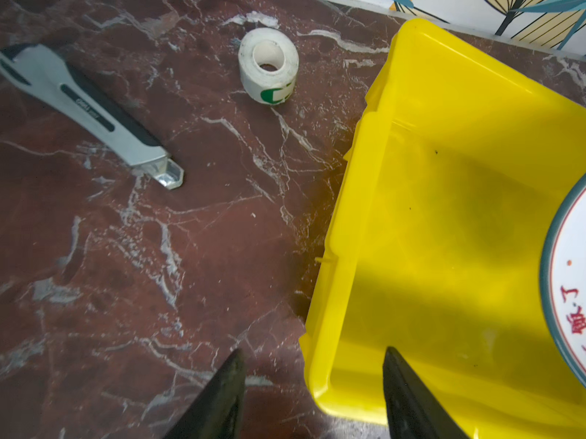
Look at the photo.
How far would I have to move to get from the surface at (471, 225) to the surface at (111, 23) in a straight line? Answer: about 39.9 centimetres
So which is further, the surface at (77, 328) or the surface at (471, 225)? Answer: the surface at (471, 225)
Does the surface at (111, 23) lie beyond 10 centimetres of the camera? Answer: yes
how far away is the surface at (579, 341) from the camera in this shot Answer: about 14.8 centimetres
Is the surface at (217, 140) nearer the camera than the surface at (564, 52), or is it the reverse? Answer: the surface at (217, 140)
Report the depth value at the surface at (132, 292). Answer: about 21.7 centimetres
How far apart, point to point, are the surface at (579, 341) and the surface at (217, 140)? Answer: about 31.2 centimetres
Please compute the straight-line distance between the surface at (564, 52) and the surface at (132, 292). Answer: about 63.7 centimetres
